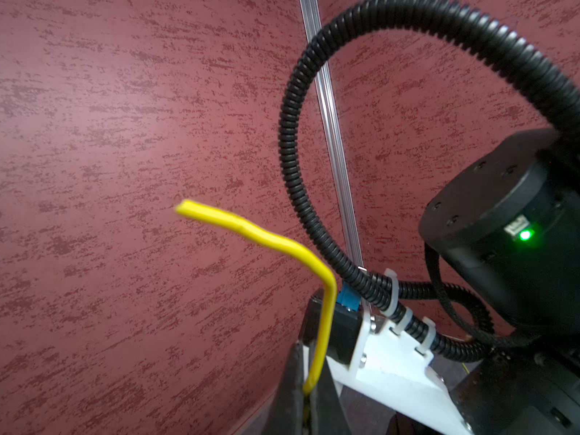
Roughly how far is point (147, 353) from point (29, 82) in the actual scene?
A: 0.401 m B: 0.196 m C: 0.280 m
A
Roughly how far is point (196, 181) from point (395, 250) in the actual scene?
A: 0.564 m B: 0.191 m C: 0.328 m
A
Roughly how far is point (61, 167) from point (513, 320) in the actual scene?
A: 0.500 m B: 0.900 m
A
How far is point (465, 231) from where the picture was taken?
A: 0.094 m B: 0.182 m
A
Find which of point (147, 353) and point (395, 250) lies farther from the camera.
A: point (147, 353) B: point (395, 250)
B
How far back from the lens is point (29, 82)?
A: 0.716 m B: 3.176 m C: 0.340 m D: 1.508 m
C
